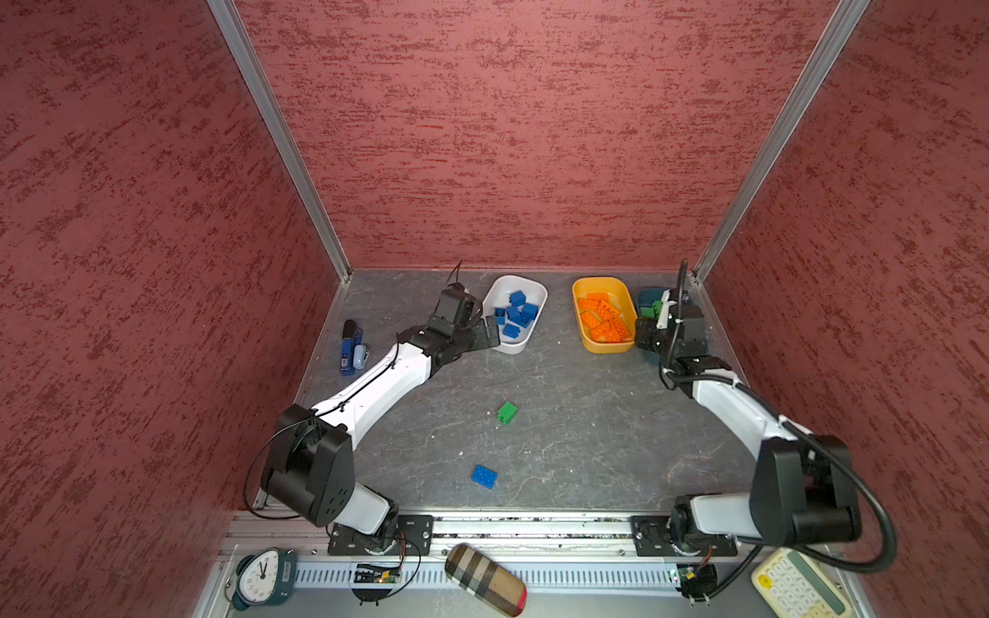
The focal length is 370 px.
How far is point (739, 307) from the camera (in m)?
1.08
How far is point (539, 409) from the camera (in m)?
0.94
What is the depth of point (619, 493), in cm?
81.2
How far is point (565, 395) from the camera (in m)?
0.96
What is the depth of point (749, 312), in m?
1.04
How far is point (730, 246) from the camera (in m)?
1.13
